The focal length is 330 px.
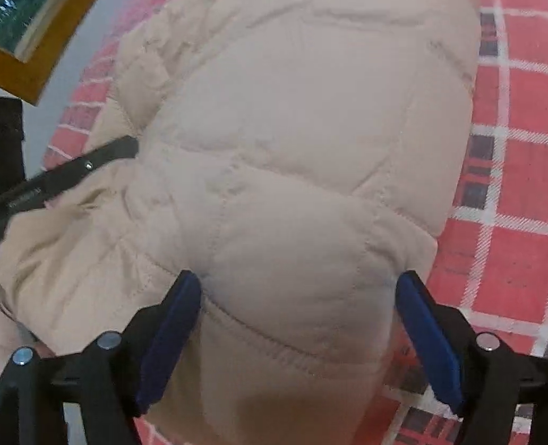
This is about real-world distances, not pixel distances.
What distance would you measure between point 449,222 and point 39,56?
161.9cm

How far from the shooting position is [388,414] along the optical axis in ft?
0.502

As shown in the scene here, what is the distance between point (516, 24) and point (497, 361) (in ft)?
0.711

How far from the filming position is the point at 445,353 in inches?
3.01

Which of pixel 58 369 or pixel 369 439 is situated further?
pixel 369 439

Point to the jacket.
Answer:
[308, 102]

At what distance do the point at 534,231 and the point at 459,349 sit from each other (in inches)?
4.03

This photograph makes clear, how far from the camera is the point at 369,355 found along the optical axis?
131 millimetres

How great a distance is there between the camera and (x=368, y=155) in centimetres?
12.9

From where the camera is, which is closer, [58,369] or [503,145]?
[58,369]

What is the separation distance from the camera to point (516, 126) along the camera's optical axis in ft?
0.464

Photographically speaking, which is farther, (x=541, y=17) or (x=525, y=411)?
(x=541, y=17)

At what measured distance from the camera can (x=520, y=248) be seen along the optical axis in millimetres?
131

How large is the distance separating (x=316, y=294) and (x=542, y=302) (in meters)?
0.117

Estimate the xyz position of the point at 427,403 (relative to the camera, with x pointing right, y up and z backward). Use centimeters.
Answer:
(8.0, -10.1, -14.3)

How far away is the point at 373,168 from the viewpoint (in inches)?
5.02

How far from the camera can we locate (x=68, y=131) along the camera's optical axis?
24.31 inches

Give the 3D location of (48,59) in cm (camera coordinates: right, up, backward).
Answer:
(-104.1, 69.6, -107.1)
